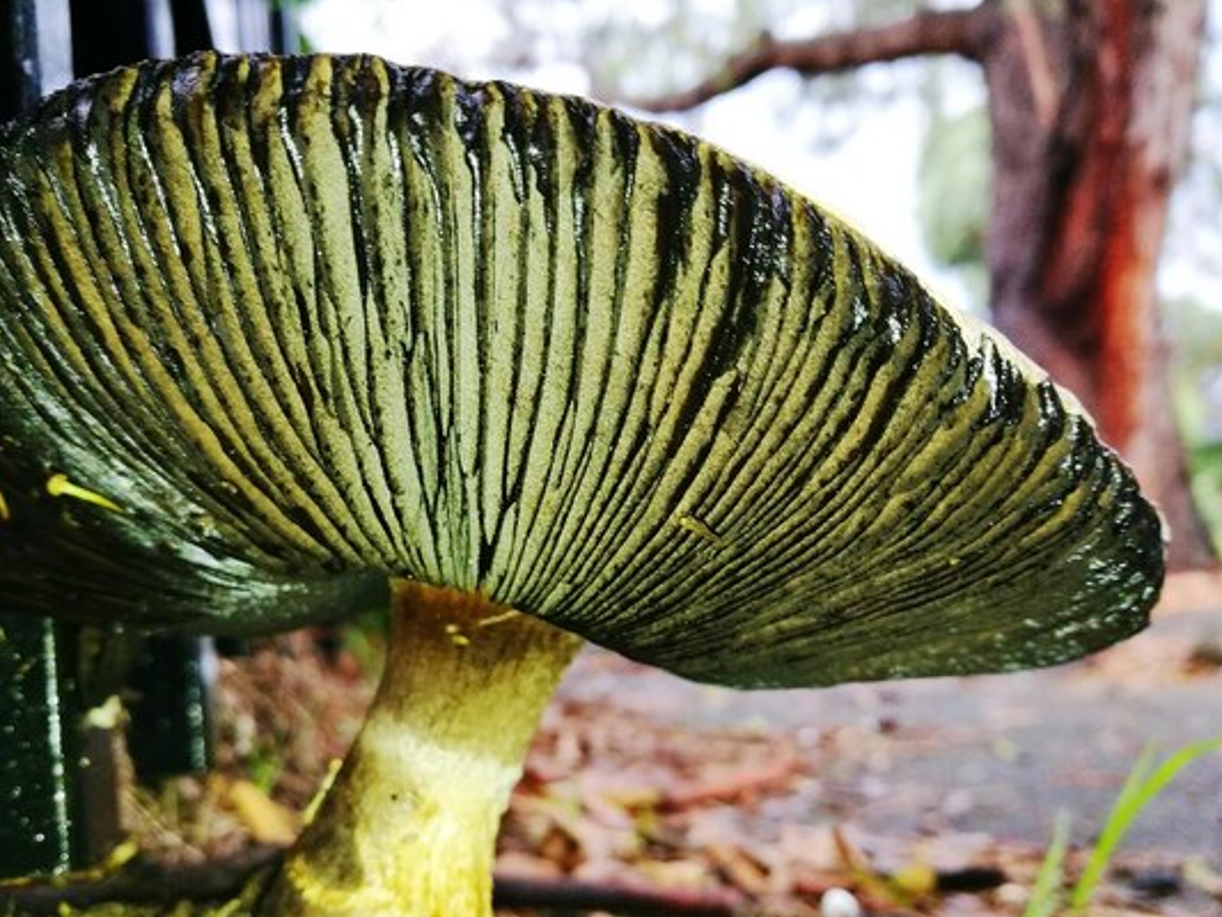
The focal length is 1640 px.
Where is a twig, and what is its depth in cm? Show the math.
Pixel: (617, 897)
Opposite edges: (496, 890), (739, 906)
Size in the image = √((739 - 496)² + (906 - 890)²) = 244 px
True size ≈ 4.5 cm
Distance from the camera = focal length · true size / size in the image = 1640 · 4.5 / 244 = 30.2 cm
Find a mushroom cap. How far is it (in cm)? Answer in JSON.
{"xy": [491, 386], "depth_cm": 19.7}
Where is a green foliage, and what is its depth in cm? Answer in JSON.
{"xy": [1078, 897], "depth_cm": 27.7}
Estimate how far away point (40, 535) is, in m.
0.243
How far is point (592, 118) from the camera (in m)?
0.176
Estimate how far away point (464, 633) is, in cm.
23.3
